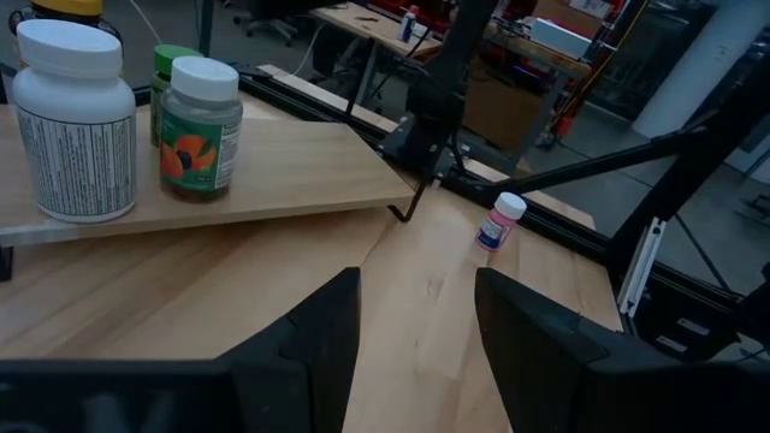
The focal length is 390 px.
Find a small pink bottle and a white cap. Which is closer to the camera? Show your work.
Small pink bottle: pixel (507, 214), depth ~ 51.5 cm
White cap: pixel (205, 78), depth ~ 29.5 cm
Compare the depths: 29.5 < 51.5
Closer: white cap
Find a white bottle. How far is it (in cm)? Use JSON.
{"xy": [76, 106], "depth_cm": 24.3}
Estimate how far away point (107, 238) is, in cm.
34.3
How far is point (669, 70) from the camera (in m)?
4.985
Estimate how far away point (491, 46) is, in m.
2.225
